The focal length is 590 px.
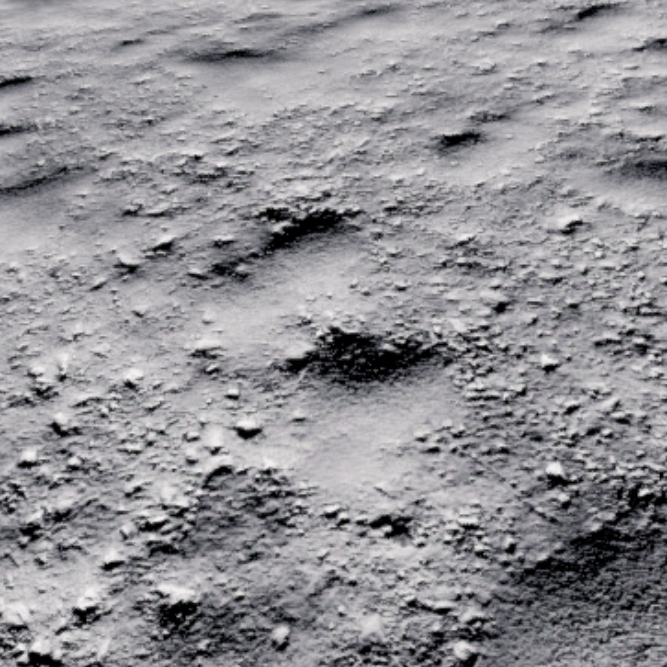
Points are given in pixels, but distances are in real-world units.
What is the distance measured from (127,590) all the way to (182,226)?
6.97 ft

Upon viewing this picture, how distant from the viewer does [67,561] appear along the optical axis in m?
2.25

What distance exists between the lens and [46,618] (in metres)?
2.13

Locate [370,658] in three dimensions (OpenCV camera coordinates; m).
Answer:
(0.10, 0.96, 2.00)

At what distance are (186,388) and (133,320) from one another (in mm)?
597

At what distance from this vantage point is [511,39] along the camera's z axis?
16.8 ft

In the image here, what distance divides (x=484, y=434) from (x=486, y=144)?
2.25 m

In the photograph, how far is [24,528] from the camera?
2349 millimetres

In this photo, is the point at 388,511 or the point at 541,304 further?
the point at 541,304

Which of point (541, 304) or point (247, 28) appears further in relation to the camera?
point (247, 28)

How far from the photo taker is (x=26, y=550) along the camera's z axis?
2.29m

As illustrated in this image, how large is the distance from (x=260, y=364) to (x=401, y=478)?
0.84m

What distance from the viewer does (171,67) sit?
5.44 meters

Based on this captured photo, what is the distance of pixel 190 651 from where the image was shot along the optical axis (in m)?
2.04

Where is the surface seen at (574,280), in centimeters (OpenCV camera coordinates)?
(117, -29, 299)

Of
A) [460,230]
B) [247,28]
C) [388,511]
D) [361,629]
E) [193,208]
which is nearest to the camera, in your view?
[361,629]

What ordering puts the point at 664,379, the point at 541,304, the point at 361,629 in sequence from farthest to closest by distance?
the point at 541,304
the point at 664,379
the point at 361,629

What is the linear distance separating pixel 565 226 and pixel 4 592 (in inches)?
120

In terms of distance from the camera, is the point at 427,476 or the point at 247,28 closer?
the point at 427,476

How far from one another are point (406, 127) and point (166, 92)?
2.37 metres

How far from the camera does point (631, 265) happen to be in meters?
3.02

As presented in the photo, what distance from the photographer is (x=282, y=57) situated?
5424 millimetres

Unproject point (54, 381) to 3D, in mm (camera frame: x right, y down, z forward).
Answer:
(-1361, 218, 2838)
